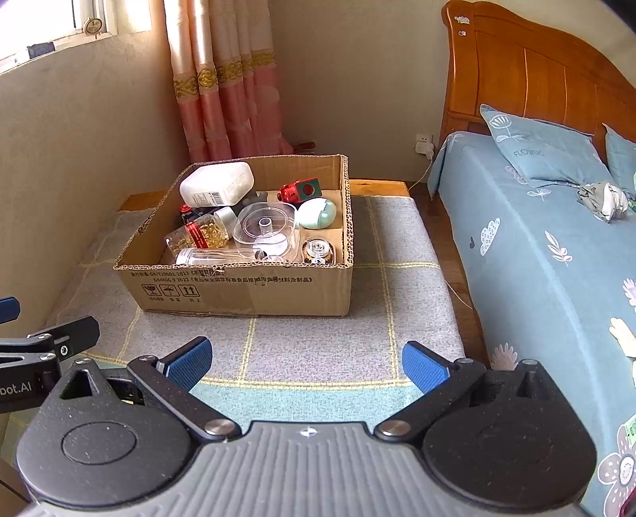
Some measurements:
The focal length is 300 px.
<question>What depth would a depth sensor at the camera report for the blue bed at (549, 255)? Tell me briefly.</question>
<answer>Approximately 51.7 cm.</answer>
<question>What depth would a depth sensor at the camera report for the mint egg-shaped case at (316, 213)? Tell me briefly.</question>
<answer>Approximately 38.4 cm.</answer>
<question>Could you tell me whether the mint egg-shaped case at (316, 213) would fit into a gap 2 cm wide? Answer yes or no.</question>
<answer>No</answer>
